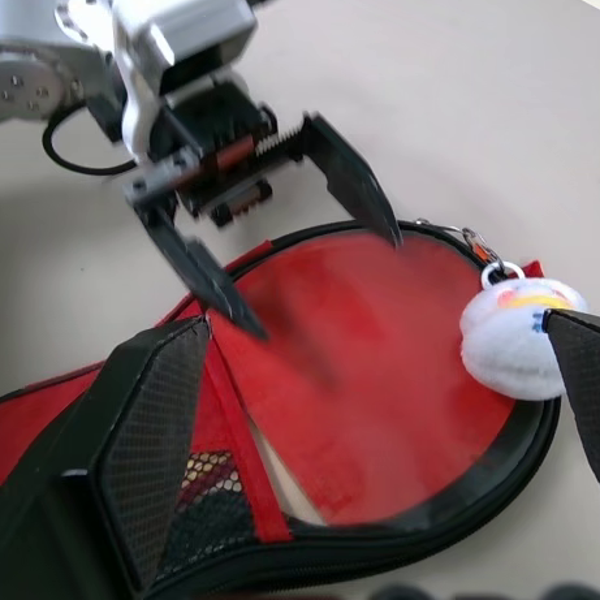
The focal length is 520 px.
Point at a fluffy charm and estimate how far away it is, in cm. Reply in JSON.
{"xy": [505, 349], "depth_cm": 21.2}
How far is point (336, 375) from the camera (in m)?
0.246
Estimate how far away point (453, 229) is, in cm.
30.1
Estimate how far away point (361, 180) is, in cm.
23.1
